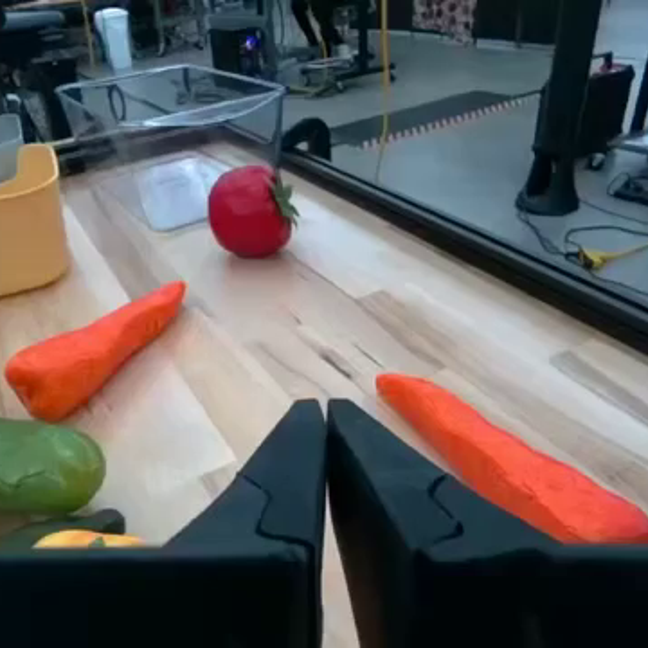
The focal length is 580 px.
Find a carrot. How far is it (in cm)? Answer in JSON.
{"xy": [58, 369], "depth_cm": 30.1}
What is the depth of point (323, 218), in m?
0.520
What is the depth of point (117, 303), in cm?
42.2
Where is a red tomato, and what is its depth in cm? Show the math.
Position in the image: (251, 207)
Edge pixels: (252, 166), (252, 256)
Apparent span = 256 - 166 = 90 px
Physical span ≈ 6.8 cm
Distance = focal length × physical span / apparent span = 580 × 6.8 / 90 = 43.8 cm
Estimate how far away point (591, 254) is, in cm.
224.1
